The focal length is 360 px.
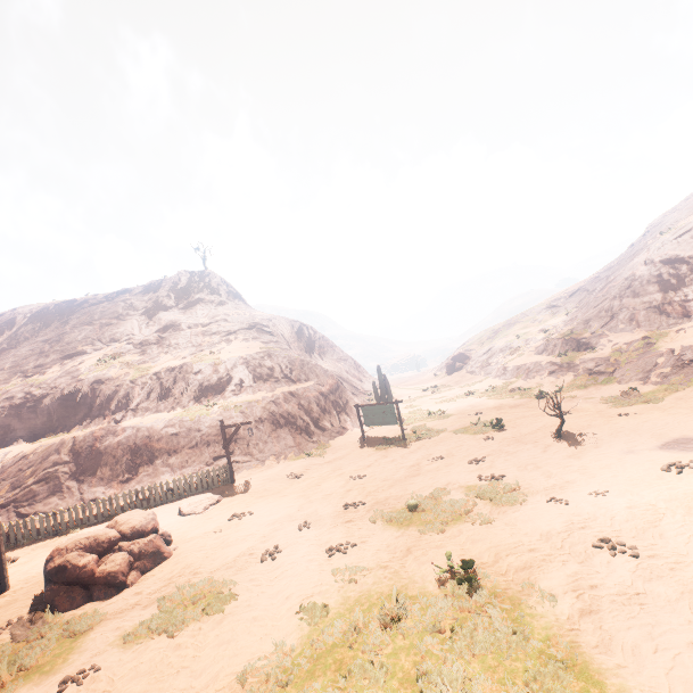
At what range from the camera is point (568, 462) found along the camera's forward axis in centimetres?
1172

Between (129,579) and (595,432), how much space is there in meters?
16.2

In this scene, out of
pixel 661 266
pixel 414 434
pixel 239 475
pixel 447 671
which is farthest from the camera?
pixel 661 266

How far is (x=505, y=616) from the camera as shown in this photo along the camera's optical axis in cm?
597

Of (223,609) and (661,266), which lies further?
(661,266)

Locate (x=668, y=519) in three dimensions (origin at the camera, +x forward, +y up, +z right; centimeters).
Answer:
(756, -360, 668)

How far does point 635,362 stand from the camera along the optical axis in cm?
2148

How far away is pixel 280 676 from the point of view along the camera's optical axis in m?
5.66

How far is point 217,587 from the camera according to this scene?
27.9ft

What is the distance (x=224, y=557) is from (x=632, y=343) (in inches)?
1037

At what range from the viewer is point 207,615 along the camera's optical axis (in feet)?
24.7

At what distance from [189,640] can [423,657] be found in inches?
175

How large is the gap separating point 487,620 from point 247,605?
190 inches

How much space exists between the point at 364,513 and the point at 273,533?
281 centimetres

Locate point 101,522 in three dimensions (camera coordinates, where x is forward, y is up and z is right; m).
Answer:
(15.30, -7.41, -10.26)

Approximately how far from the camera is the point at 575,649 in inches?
202

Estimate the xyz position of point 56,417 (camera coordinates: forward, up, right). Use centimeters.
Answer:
(2576, -501, -2050)

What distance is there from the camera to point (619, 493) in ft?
29.8

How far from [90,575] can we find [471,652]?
946 cm

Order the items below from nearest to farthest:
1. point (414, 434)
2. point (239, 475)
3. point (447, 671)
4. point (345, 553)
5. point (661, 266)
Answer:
point (447, 671), point (345, 553), point (239, 475), point (414, 434), point (661, 266)

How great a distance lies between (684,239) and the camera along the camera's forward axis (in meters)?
27.0

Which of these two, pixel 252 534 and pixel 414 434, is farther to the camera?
pixel 414 434

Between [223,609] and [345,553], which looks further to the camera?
[345,553]
